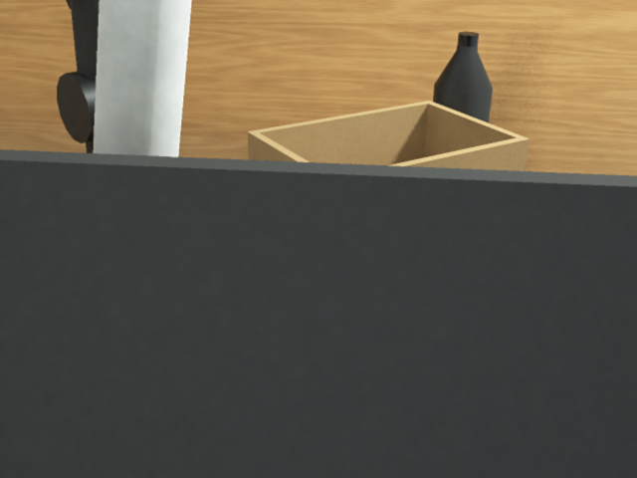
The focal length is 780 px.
Comparing pixel (429,154) with pixel (442,350), the nearer to the camera is pixel (442,350).
Measured from the camera, the farther of pixel (396,24) and pixel (66,108) is pixel (396,24).
Seen from the camera, pixel (567,475) lies at a depth of 60 centimetres.
Between pixel (130,28) and pixel (378,134), the one lying at greater depth is pixel (378,134).
